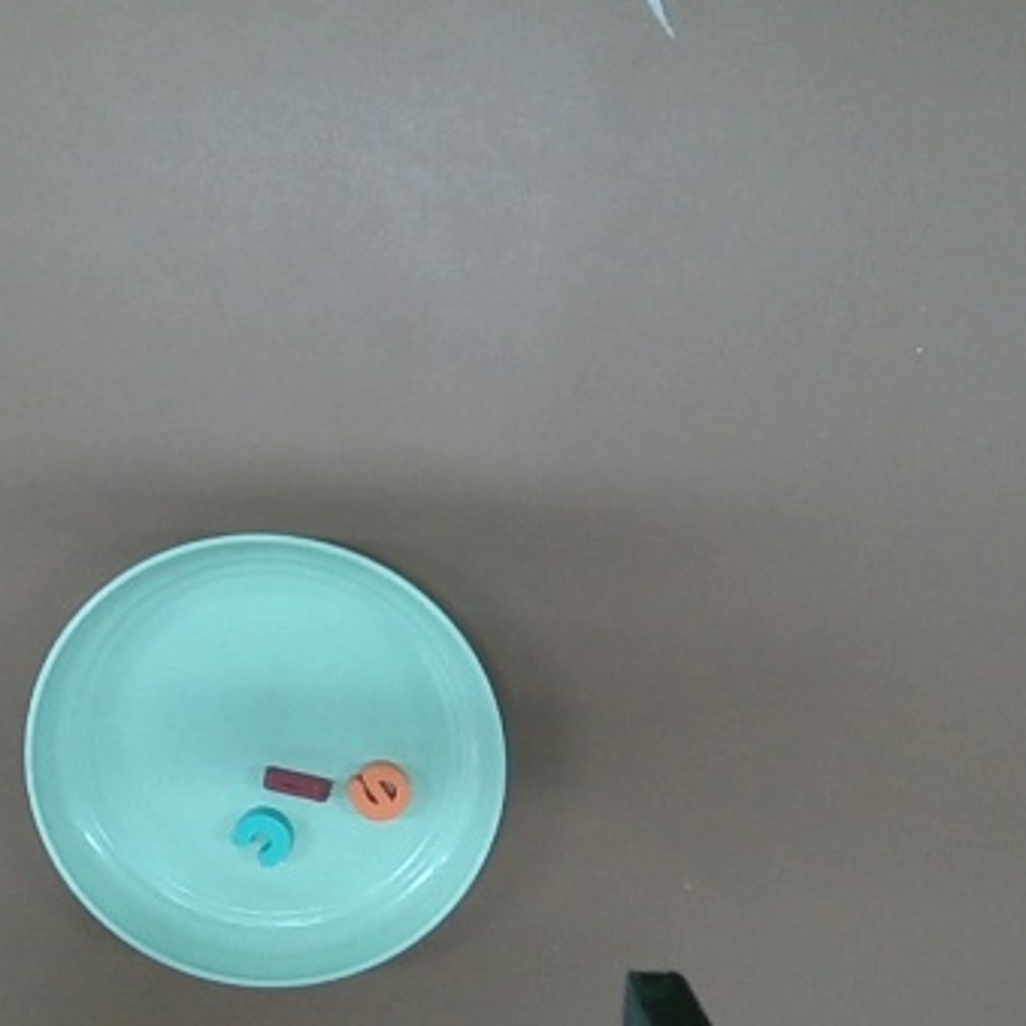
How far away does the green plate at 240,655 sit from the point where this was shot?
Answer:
49.6 centimetres
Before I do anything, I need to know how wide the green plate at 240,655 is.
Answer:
19.7 centimetres
